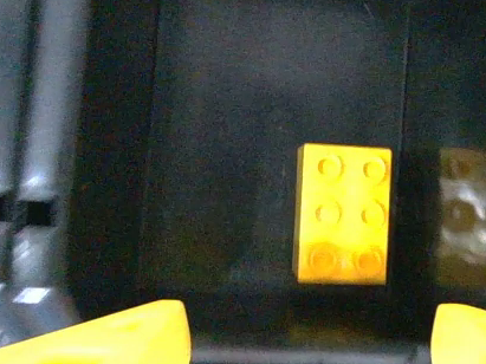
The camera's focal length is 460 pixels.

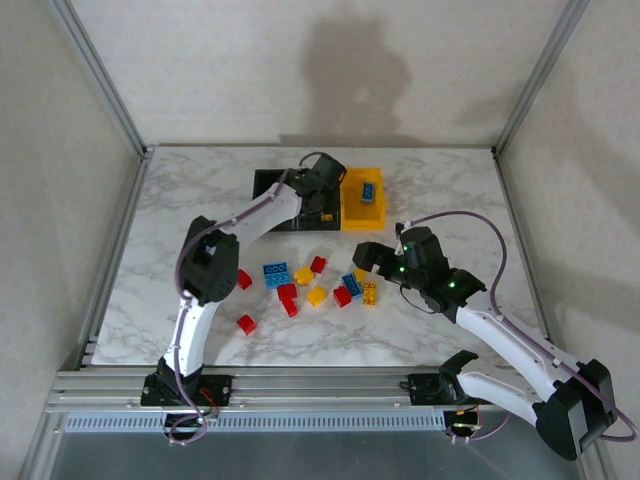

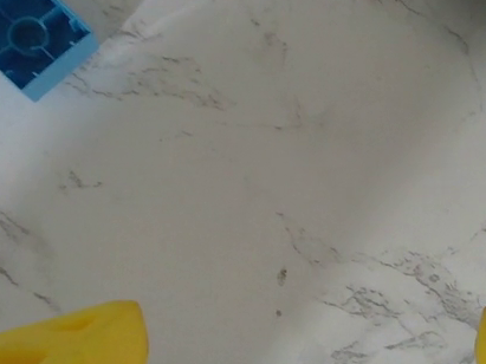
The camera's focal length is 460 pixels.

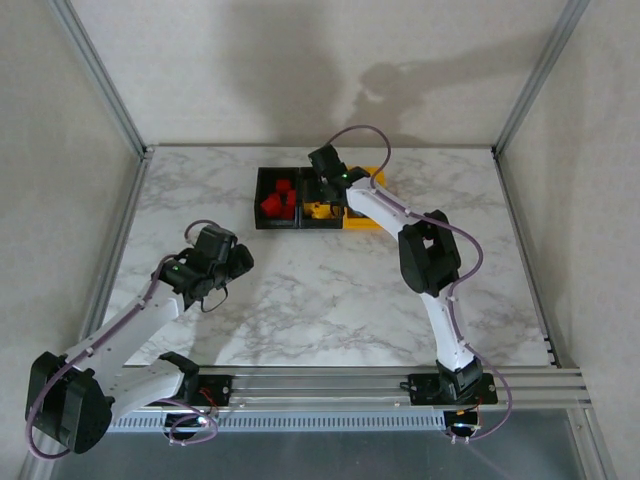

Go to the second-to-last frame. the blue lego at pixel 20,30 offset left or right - left 4.1 in
